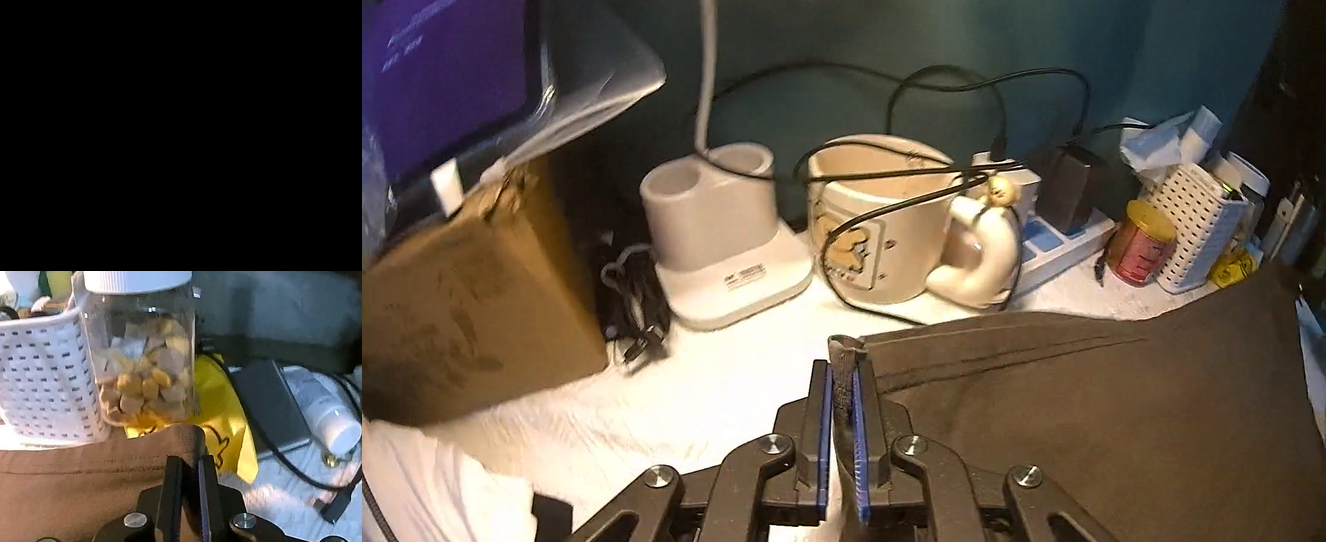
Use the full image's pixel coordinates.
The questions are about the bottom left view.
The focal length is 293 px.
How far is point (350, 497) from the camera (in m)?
0.174
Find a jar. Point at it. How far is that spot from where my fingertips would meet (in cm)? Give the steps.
Where the fingertips would meet: pixel (192, 469), depth ≈ 12.9 cm
Jar: pixel (142, 334), depth ≈ 16.5 cm
Forward = object depth - fingertip depth = 16.5 - 12.9 = 3.6 cm
Right of the fingertips ≈ -2.8 cm
Down from the fingertips ≈ -6.8 cm
Straight-line distance = √(forward² + right² + down²) = √(3.6² + (-2.8)² + (-6.8)²) = 8.2 cm
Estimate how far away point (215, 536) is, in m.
0.069
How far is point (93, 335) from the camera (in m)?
0.165
